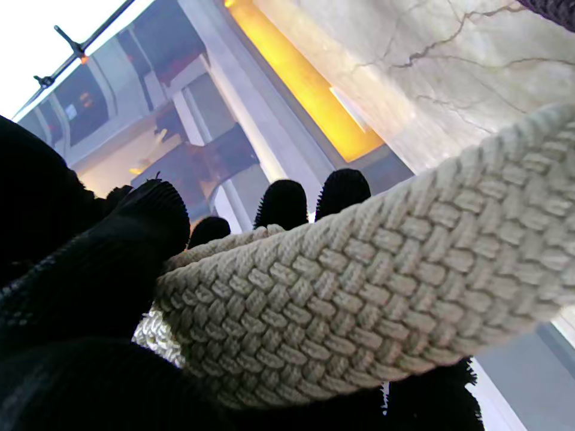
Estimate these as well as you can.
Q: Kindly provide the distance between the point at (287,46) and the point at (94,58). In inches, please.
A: 22.7
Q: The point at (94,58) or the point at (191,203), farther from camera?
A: point at (94,58)
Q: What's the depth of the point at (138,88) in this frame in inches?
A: 31.6
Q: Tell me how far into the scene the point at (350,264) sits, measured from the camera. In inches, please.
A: 2.6
